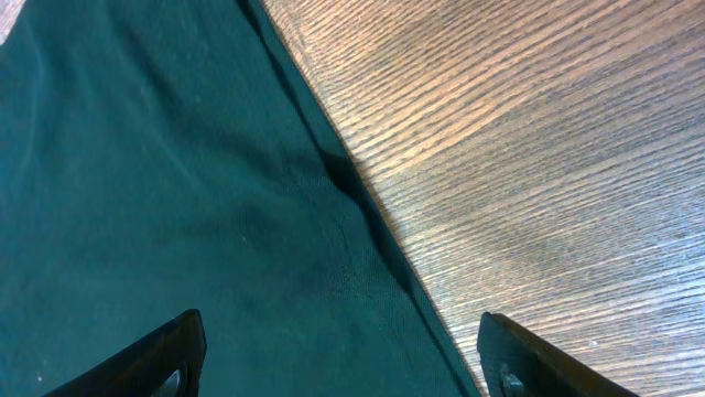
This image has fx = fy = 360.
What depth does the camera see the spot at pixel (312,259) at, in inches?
approximately 6.9 in
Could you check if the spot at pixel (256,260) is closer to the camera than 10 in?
yes
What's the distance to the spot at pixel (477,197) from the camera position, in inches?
approximately 5.7 in
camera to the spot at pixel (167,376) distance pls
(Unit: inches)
approximately 2.9 in
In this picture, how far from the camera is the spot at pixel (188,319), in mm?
approximately 85 mm
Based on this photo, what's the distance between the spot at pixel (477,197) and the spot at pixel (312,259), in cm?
approximately 8.2 cm
